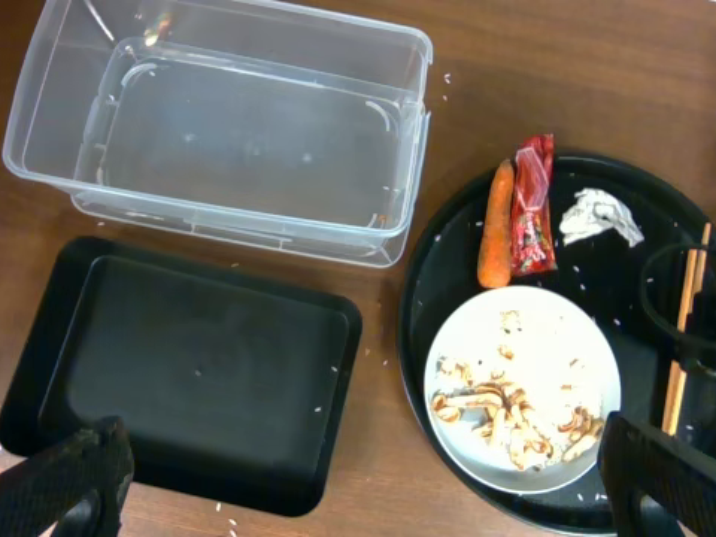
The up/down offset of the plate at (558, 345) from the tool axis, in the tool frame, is 19.7 centimeters down.
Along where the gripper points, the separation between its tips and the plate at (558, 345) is 31.5 centimeters.
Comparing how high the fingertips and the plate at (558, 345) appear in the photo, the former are lower.
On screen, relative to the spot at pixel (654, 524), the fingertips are higher.
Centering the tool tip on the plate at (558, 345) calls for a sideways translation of 18.1 centimeters right.
